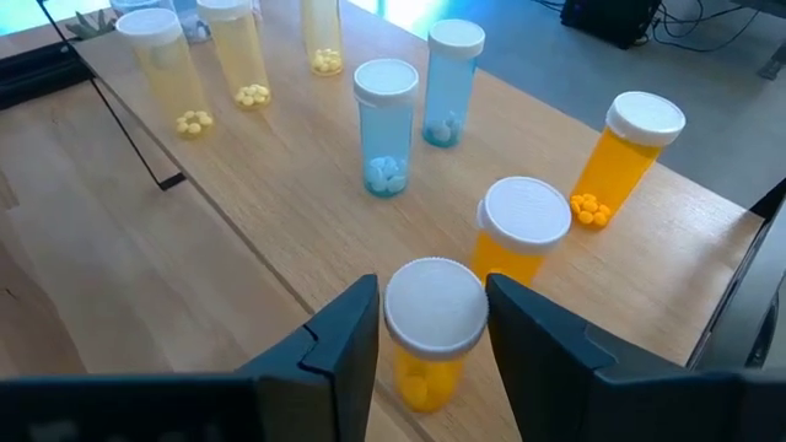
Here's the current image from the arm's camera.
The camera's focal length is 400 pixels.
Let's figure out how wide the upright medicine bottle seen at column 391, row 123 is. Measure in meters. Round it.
0.02 m

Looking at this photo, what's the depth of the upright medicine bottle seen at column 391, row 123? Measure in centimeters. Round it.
Around 17 cm.

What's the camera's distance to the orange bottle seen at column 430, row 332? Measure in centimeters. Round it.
Depth: 9 cm.

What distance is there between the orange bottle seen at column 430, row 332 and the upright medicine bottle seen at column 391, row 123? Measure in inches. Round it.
That's roughly 4 in.

